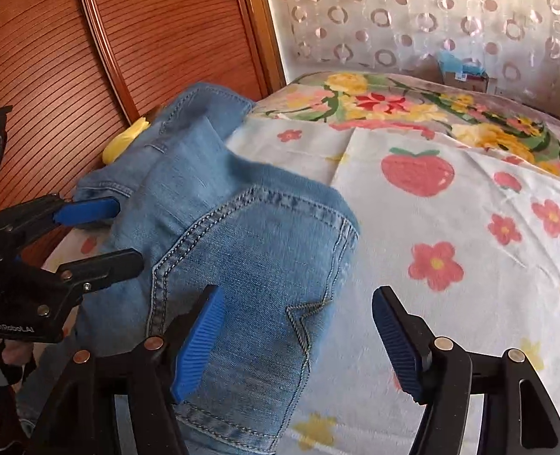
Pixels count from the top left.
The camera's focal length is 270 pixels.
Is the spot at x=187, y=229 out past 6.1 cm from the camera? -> yes
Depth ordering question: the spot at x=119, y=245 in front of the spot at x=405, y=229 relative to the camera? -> yes
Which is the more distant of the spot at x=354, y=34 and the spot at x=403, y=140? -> the spot at x=354, y=34
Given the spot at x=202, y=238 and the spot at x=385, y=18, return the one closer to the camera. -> the spot at x=202, y=238
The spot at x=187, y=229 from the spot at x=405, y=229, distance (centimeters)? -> approx. 16 cm
